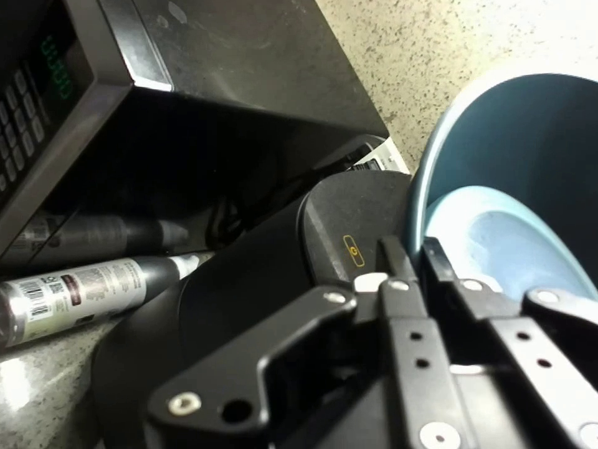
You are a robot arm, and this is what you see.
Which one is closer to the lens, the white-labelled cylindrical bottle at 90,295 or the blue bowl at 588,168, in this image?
the blue bowl
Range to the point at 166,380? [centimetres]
34.7 cm
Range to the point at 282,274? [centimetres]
28.5 cm
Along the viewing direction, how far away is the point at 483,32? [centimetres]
47.0 cm
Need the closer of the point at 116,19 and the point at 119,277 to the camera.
the point at 116,19
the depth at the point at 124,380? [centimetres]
38.3 cm
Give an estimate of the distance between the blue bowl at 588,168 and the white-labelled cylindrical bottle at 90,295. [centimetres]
39.8 cm
